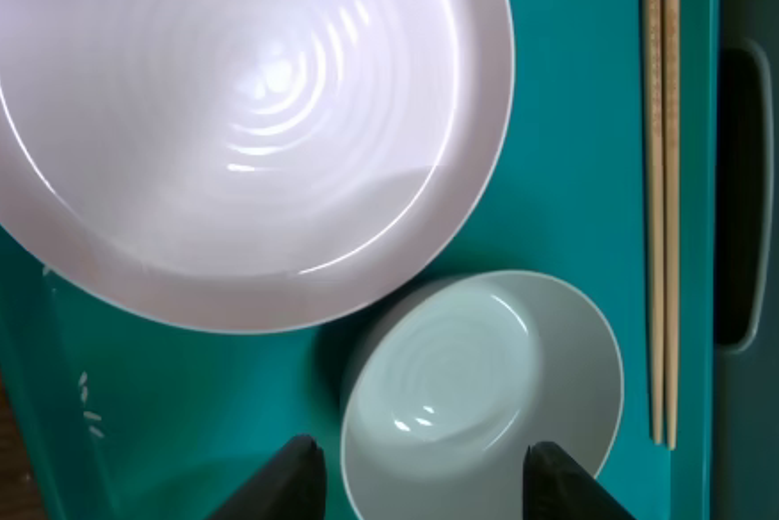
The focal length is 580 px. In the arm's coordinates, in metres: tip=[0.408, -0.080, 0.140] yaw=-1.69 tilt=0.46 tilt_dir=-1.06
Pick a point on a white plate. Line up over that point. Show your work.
White plate: pixel (217, 100)
Where the gripper would land: (293, 287)
Error right in the image ≈ -0.023 m
Error up in the image ≈ 0.067 m
Image right, in the arm's axes = (cos(yaw), sin(yaw)) = (cos(-1.69), sin(-1.69)) = (-0.119, -0.993)
Image up, in the arm's axes = (-sin(yaw), cos(yaw)) = (0.993, -0.119)
Move = error right × image right + error up × image up = -0.023 × (-0.119, -0.993) + 0.067 × (0.993, -0.119) = (0.069, 0.015) m
Goal = tip + move = (0.408, -0.080) + (0.069, 0.015) = (0.477, -0.065) m
Distance to move = √(0.069² + 0.015²) = 0.071 m
Lined up before the move (within 0.02 m)? 0.071 ≥ 0.02, so no
